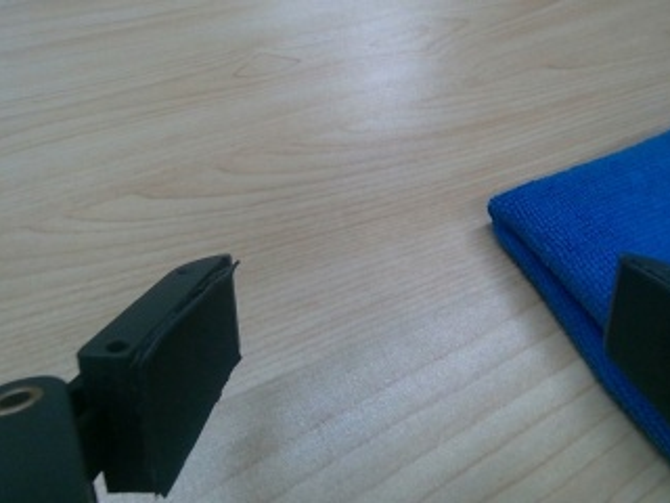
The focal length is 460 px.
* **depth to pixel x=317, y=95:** 203 mm
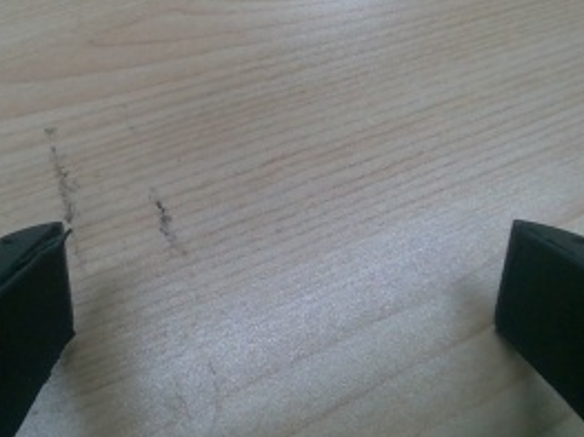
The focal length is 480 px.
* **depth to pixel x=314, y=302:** 104 mm
